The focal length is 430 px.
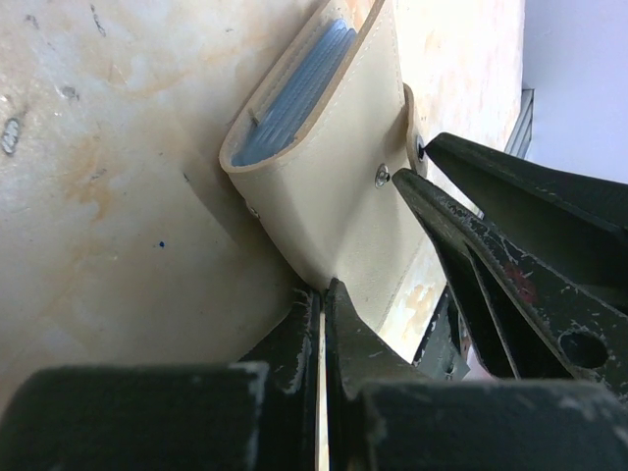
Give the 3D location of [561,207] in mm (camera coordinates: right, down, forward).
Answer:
(66, -7, 111)

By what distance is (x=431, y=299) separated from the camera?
293 mm

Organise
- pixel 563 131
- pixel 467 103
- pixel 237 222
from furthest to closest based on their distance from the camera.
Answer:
pixel 563 131 > pixel 467 103 > pixel 237 222

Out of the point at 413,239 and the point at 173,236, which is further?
the point at 413,239

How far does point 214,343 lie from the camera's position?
4.60 inches

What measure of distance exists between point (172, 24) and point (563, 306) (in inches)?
4.24

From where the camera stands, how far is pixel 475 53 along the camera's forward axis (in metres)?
0.308

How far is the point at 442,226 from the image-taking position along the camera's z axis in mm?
130

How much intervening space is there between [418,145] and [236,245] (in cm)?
7.6

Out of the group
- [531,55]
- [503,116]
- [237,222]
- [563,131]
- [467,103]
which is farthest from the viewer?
[563,131]

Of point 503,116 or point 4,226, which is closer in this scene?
point 4,226

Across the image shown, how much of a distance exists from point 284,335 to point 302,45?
0.283 feet

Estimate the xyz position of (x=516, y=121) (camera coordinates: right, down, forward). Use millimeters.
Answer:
(249, -141, 513)

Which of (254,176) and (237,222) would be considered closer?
(254,176)

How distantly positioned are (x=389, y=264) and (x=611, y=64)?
53.8 cm

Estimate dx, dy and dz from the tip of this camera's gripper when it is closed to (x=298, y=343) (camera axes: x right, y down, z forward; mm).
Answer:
(-6, 3, -61)

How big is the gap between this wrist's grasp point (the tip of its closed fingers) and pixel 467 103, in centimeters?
22.7

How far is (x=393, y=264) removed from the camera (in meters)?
0.174

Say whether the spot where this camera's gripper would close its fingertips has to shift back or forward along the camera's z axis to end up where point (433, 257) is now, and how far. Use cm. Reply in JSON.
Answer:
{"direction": "forward", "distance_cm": 13.0}

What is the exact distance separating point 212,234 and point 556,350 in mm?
85

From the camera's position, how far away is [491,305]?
0.123m

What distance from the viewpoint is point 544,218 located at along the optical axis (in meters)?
0.123

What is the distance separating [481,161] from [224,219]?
0.080 metres

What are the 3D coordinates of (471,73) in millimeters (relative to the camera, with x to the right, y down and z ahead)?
(115, -118, 305)

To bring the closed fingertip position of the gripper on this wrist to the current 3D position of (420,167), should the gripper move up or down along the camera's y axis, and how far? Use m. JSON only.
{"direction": "up", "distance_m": 0.044}

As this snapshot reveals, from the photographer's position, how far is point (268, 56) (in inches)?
4.75

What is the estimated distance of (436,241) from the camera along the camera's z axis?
14.4 centimetres
